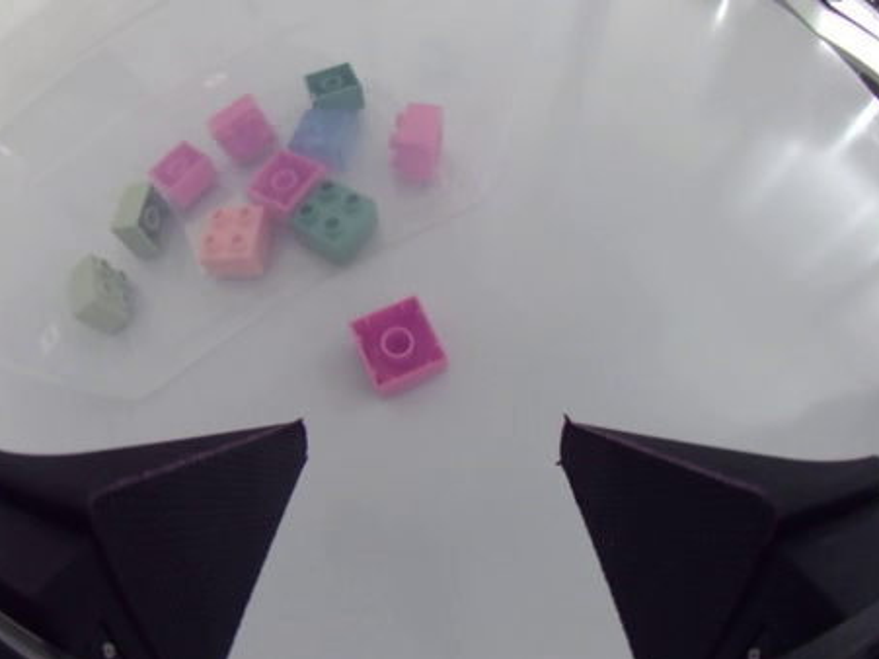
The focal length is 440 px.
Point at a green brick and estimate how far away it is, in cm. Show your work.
Location: (336, 213)
Opposite edges: (304, 199), (366, 241)
Apparent span = sqrt((366 - 304)^2 + (241 - 199)^2) = 75 px
Physical span ≈ 3.7 cm
Distance = focal length * physical span / apparent span = 440 * 3.7 / 75 = 21.7 cm
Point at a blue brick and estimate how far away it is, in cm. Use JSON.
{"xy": [326, 133], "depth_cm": 22.8}
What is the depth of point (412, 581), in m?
0.162
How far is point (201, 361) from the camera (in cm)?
19.9
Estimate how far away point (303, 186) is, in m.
0.215
